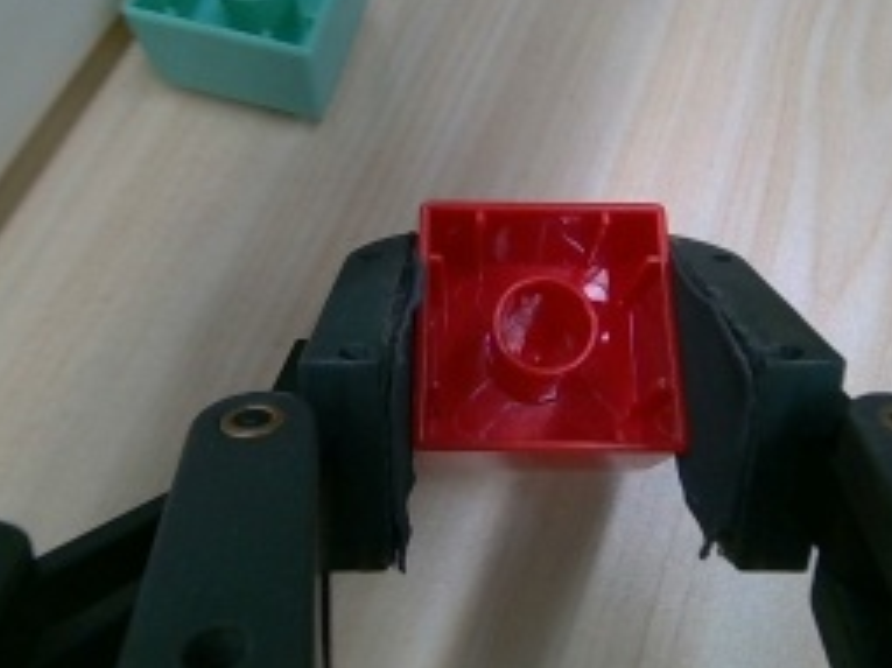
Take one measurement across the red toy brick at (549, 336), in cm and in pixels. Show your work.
Actual size ~ 2.8 cm
Endpoints: (549, 204), (549, 449)
Size in pixels = 449 - 204 = 245 px
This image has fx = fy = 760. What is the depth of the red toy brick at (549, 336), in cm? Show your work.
Distance = focal length * actual size / size in pixels = 760 * 2.8 / 245 = 8.7 cm
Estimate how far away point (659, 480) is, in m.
0.121
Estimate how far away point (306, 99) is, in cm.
13.2
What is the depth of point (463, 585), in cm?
11.3
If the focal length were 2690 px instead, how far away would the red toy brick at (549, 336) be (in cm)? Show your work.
Distance = focal length * actual size / size in pixels = 2690 * 2.8 / 245 = 30.7 cm
